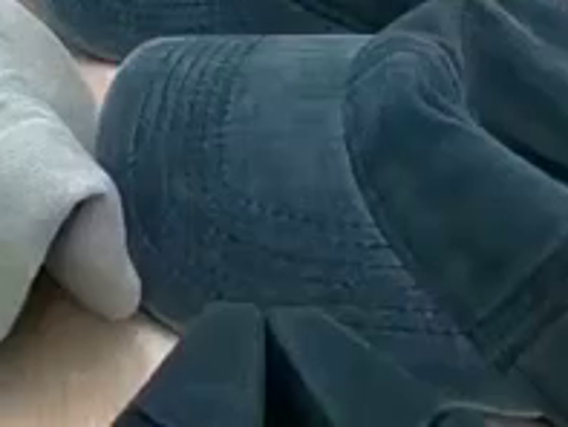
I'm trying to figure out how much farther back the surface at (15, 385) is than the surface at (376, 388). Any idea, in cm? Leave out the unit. 15.7
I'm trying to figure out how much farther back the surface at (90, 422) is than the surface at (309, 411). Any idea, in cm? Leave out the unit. 14.8
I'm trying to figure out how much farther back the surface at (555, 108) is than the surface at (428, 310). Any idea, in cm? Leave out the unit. 3.9
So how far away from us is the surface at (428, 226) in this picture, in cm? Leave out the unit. 24.0
